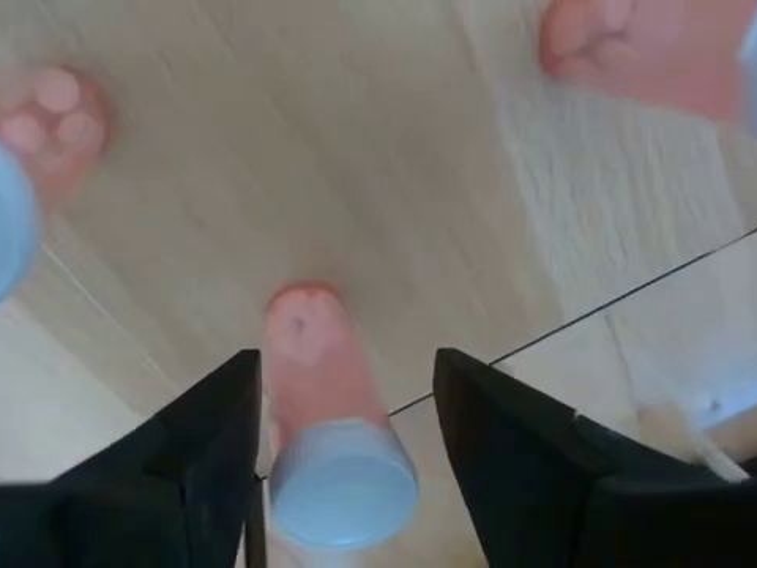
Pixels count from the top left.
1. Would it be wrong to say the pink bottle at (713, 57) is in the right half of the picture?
no
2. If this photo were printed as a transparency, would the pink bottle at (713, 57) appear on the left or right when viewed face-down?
left
